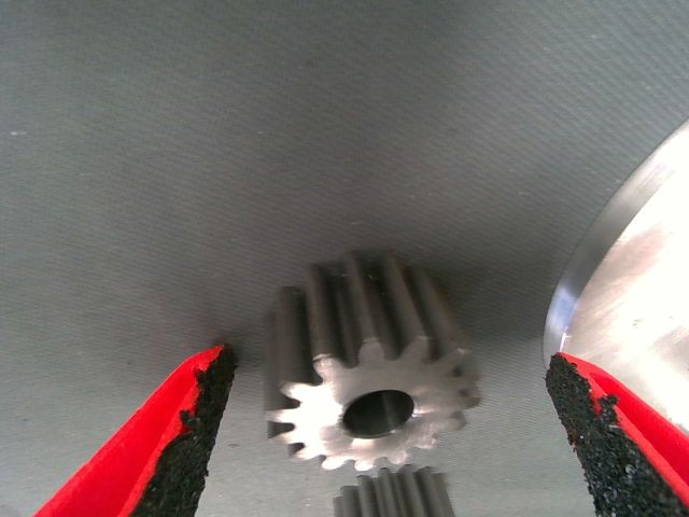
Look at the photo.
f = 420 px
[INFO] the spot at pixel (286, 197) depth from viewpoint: 3.0 inches
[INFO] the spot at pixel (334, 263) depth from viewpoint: 3.4 inches
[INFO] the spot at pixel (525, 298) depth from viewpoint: 4.0 inches
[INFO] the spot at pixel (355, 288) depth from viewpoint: 3.1 inches
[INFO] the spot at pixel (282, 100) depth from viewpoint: 2.6 inches
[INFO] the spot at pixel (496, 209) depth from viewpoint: 3.3 inches
